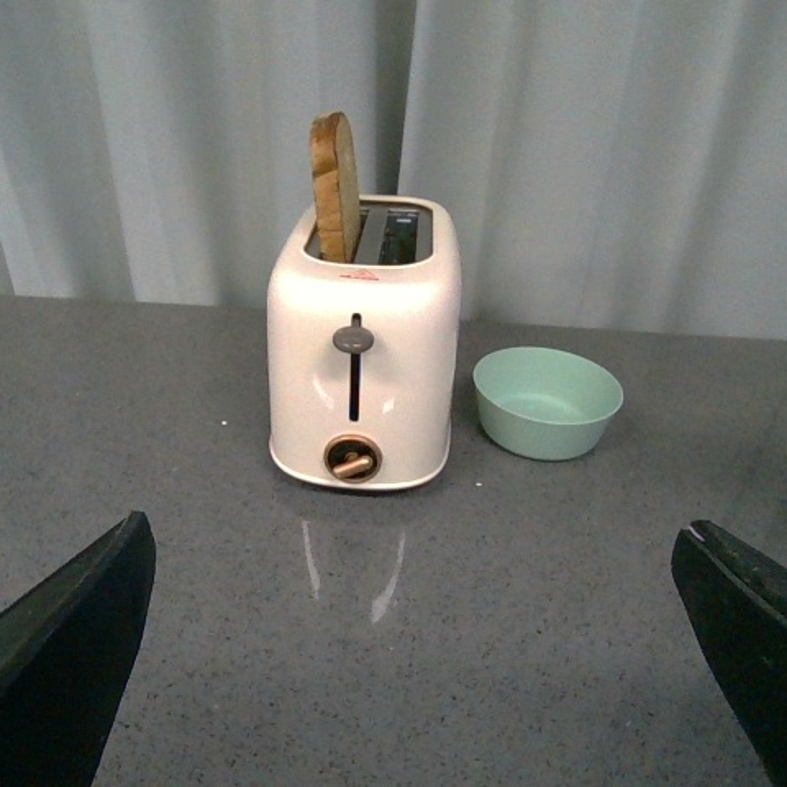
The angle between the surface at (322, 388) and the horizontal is 89°.
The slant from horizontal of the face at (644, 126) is 88°.
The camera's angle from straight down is 60°.
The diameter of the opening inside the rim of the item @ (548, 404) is 11.8 centimetres.
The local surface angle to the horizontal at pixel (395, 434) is 89°.
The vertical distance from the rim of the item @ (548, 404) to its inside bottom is 4.2 centimetres.
